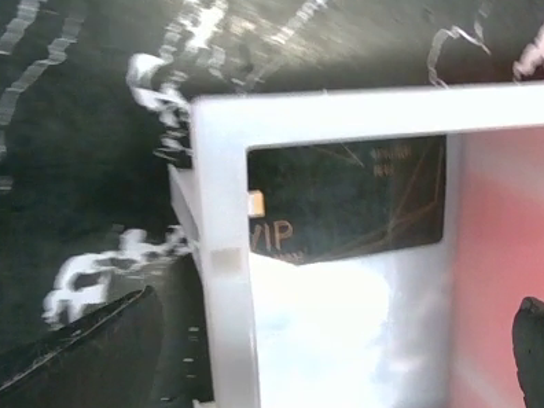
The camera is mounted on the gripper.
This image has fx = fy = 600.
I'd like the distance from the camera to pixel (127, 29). Around 189 mm.
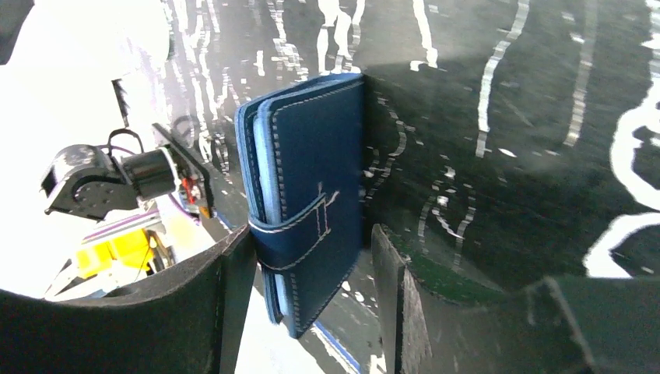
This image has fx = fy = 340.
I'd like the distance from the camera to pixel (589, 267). Around 111 mm.
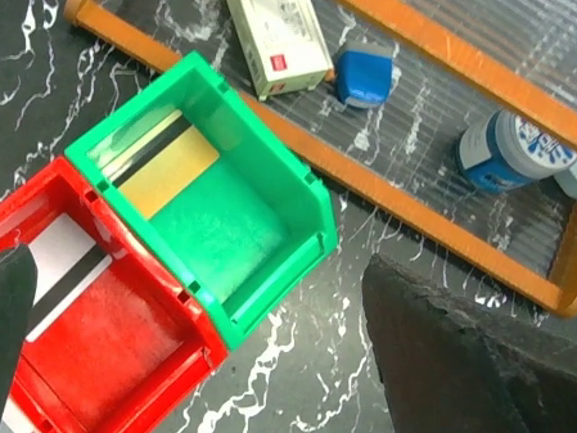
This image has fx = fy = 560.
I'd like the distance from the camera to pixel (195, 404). Around 420 mm.
